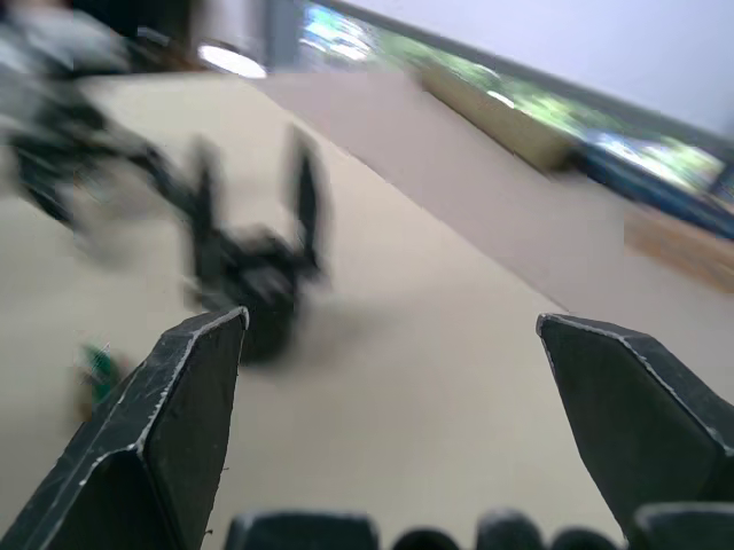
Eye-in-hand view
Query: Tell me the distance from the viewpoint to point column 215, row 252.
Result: 24.6 centimeters
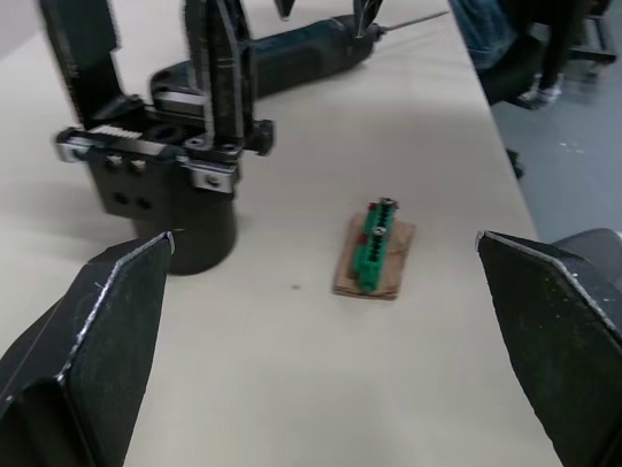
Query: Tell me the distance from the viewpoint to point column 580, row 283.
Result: 7.3 centimeters
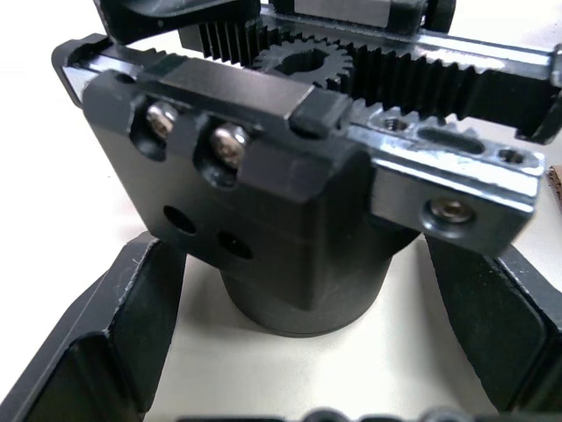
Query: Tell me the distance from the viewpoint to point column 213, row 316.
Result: 9.2 centimeters
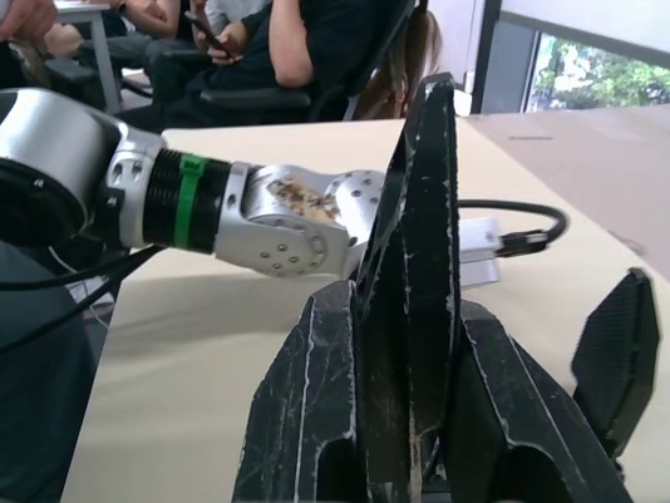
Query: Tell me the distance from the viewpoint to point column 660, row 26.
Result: 81.1 centimeters
